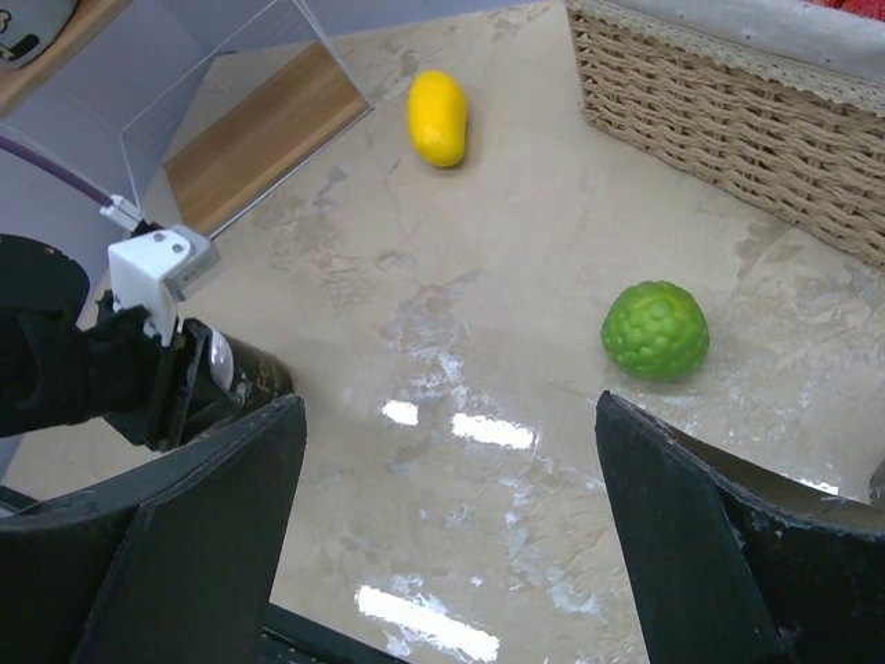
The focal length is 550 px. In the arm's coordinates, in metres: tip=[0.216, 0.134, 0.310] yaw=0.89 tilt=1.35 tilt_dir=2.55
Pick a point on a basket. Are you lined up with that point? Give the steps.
Basket: pixel (797, 152)
Going straight down, the gripper lands at: (606, 531)
Offset right in the picture ≈ 0.169 m
Offset up in the picture ≈ 0.228 m
Picture right, in the arm's axes = (cos(yaw), sin(yaw)) = (cos(0.89), sin(0.89)) = (0.629, 0.777)
Picture up, in the arm's axes = (-sin(yaw), cos(yaw)) = (-0.777, 0.629)
Move = offset right * picture right + offset up * picture up = 0.169 * (0.629, 0.777) + 0.228 * (-0.777, 0.629) = (-0.071, 0.275) m
New position = tip + move = (0.216, 0.134) + (-0.071, 0.275) = (0.145, 0.409) m
Length of the move = sqrt((-0.071)^2 + 0.275^2) = 0.284 m
Lined up (within 0.02 m)? 0.284 >= 0.02, so no
